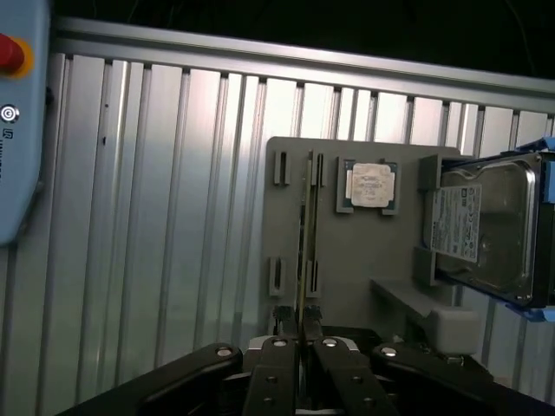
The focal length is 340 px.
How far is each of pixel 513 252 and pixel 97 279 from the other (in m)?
0.37

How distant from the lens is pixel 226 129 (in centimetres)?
35.4

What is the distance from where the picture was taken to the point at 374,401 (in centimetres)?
7.5

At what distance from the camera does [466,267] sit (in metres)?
0.28

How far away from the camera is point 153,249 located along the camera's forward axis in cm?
35.2

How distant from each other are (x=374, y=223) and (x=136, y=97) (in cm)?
27.8

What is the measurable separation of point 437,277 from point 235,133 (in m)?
0.25

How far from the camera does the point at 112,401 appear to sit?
7.5 cm

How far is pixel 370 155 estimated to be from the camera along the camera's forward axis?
0.35 m

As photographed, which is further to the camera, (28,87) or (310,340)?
(28,87)

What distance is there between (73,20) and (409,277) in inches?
17.20

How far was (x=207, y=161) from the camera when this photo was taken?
1.159 ft

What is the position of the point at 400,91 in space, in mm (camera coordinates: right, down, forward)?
(132, -129, 362)

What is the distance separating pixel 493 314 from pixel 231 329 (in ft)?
0.95

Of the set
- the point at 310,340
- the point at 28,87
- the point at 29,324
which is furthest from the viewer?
the point at 29,324

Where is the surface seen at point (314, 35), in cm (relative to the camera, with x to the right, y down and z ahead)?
(12.4, -58.2, 111.8)

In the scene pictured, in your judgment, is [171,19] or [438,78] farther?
[171,19]

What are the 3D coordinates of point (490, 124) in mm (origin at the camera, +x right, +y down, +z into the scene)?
(233, -96, 368)

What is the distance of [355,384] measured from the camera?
0.08 meters

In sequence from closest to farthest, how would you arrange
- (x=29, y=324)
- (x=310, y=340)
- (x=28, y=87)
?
(x=310, y=340)
(x=28, y=87)
(x=29, y=324)

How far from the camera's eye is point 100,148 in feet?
1.15

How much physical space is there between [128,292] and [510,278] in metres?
0.34

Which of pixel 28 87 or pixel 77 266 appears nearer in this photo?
pixel 28 87
